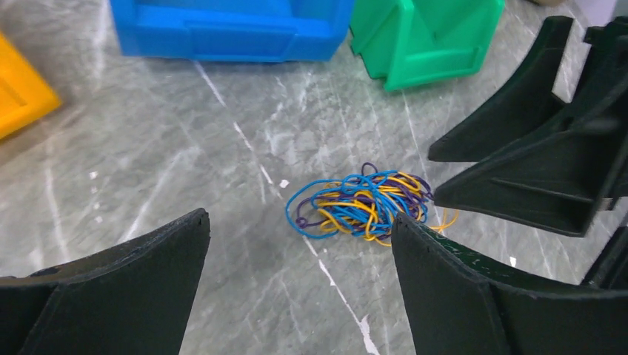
the spot at 337,44 camera range ... 24.4 centimeters
the spot at 433,181 depth ... 30.6 centimeters
camera-nearest of the spot at 319,226 and the spot at 199,265 ... the spot at 199,265
